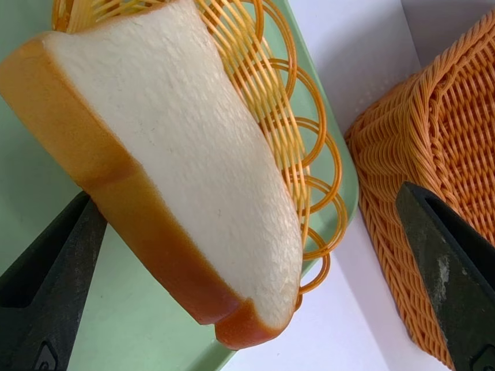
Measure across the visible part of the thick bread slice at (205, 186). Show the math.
Real span: about 12.7 cm
Endpoints: (84, 32), (295, 300)
Span in pixels = sqrt((295 - 84)^2 + (300 - 32)^2) = 341 px
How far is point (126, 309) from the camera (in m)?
0.191
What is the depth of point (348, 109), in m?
0.295
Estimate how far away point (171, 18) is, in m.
0.147
